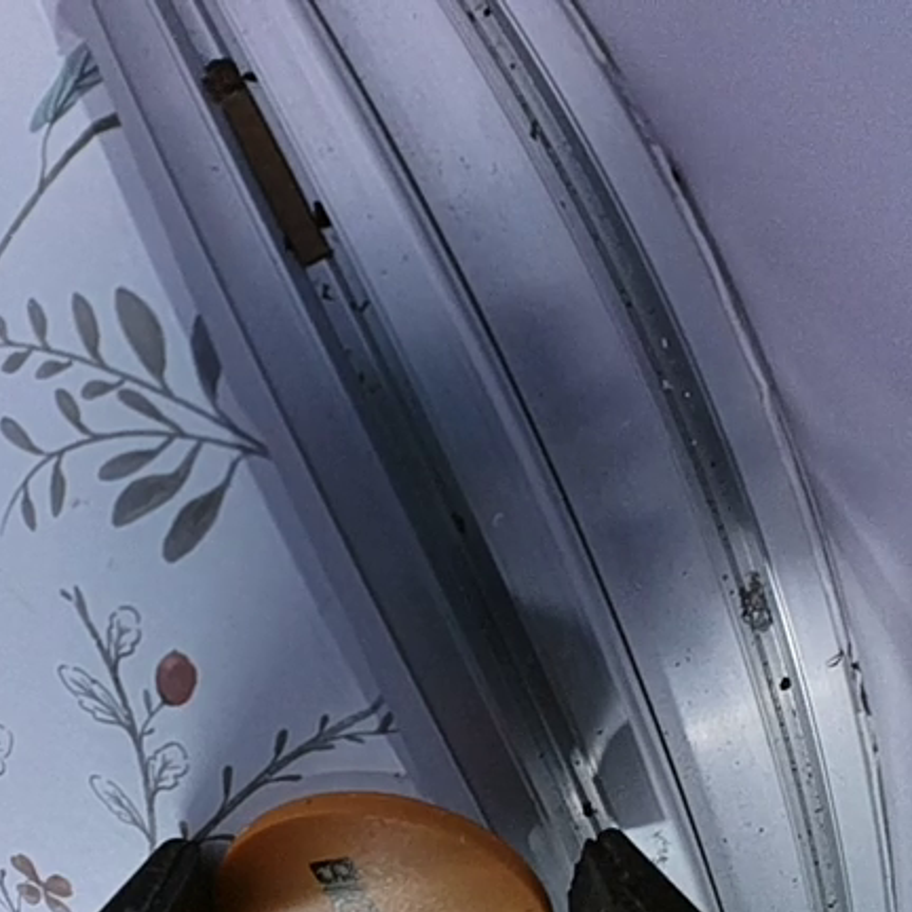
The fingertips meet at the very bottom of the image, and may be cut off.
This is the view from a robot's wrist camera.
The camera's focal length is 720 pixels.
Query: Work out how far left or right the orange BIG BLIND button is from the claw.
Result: The left/right displacement of the orange BIG BLIND button relative to the tool tip is 0.004 meters left.
